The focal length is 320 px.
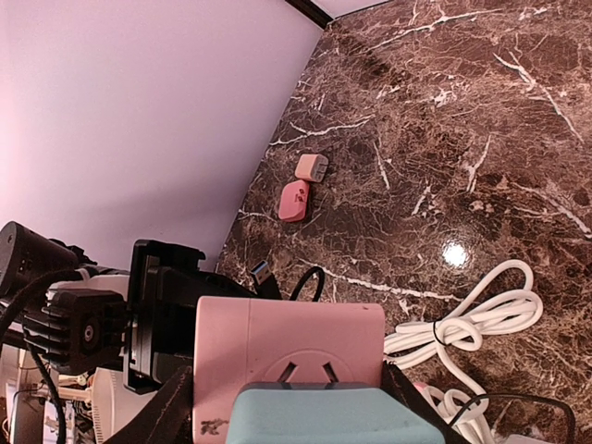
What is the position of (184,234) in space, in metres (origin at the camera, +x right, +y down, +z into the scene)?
(-0.231, 0.026, 0.687)

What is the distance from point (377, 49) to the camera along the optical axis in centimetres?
48.8

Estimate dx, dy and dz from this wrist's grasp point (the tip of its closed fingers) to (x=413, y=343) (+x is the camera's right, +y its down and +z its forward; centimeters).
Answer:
(11.7, 6.0, 17.1)

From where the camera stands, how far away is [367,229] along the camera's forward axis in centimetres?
39.4

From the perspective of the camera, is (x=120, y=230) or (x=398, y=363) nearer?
(x=398, y=363)

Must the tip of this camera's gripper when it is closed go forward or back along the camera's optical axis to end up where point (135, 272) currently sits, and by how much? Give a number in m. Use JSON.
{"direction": "forward", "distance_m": 0.088}

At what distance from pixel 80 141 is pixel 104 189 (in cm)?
11.0

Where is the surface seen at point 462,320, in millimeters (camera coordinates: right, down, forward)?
(138, 77, 215)

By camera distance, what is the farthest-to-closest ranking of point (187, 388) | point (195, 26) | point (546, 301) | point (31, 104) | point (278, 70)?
point (278, 70) → point (195, 26) → point (31, 104) → point (546, 301) → point (187, 388)

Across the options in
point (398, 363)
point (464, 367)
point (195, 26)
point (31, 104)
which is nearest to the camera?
point (464, 367)

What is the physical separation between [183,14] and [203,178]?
374 mm

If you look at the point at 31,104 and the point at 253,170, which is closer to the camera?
the point at 31,104

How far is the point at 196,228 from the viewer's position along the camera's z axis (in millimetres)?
698

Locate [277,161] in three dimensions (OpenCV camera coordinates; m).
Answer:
(-0.021, -0.124, 0.632)

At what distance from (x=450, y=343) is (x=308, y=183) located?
34.3 cm

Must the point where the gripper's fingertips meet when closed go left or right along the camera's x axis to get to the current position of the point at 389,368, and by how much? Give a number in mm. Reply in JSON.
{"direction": "right", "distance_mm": 32}

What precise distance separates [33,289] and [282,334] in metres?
0.11

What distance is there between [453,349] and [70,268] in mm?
334

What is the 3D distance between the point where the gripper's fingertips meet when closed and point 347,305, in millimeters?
32

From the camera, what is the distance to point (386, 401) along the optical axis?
0.230ft

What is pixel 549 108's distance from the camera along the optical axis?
23.5 cm

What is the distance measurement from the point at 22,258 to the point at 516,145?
0.43 m

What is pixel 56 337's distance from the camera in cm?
9.6

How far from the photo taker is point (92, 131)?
1.754ft

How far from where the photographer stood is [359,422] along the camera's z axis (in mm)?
60

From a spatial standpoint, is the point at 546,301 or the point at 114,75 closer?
the point at 546,301

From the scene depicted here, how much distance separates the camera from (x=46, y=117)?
18.76 inches
